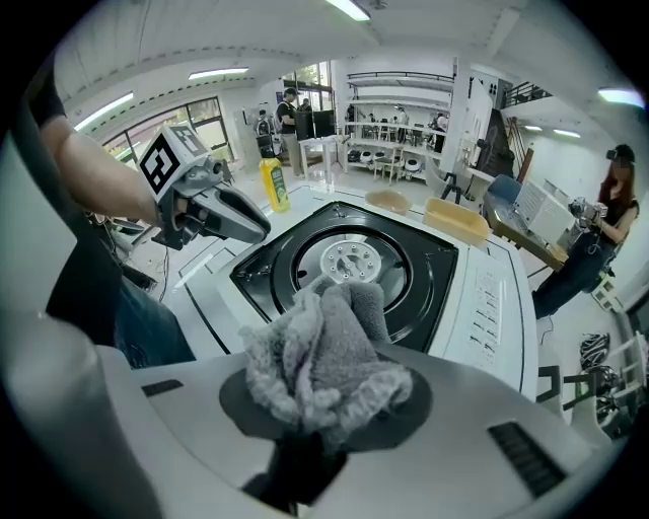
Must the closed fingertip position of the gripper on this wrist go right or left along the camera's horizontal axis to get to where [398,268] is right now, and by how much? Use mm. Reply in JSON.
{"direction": "right", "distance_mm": 93}

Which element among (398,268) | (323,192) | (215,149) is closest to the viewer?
(398,268)

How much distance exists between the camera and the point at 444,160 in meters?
2.17

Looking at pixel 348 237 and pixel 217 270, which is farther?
pixel 217 270

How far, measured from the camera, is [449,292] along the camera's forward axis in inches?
5.46

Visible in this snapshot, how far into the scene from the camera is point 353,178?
2.84 m

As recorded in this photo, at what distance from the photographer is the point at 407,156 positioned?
253.3cm

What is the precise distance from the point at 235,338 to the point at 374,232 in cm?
26.5

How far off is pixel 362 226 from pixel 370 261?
0.216 ft

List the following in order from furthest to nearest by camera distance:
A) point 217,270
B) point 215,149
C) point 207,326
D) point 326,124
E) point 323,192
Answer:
point 215,149
point 326,124
point 323,192
point 217,270
point 207,326

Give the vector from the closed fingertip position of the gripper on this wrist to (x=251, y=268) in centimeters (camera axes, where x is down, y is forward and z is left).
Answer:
(-4.4, 7.8, 8.9)

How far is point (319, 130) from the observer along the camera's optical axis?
219.7 centimetres

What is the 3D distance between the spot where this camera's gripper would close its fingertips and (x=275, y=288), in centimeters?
7.7

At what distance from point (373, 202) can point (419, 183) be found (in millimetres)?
3100

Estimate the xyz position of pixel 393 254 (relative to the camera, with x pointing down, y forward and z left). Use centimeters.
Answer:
(-0.8, 18.9, -8.7)

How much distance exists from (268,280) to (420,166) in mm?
3592

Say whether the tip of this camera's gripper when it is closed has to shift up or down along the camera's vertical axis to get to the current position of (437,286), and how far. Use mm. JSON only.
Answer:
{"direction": "up", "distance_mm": 26}

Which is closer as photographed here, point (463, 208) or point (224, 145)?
point (463, 208)

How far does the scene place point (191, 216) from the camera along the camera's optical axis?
15.1 centimetres

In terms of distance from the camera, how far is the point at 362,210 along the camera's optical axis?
253mm

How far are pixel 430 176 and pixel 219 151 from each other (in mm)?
5200

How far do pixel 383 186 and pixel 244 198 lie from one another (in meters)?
2.90

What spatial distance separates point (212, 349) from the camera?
0.618ft

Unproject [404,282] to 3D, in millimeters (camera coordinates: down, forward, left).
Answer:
(24, 160, -87)

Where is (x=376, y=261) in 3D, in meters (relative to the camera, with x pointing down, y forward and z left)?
(0.000, 0.174, -0.058)

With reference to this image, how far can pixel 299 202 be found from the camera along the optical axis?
1.566 feet
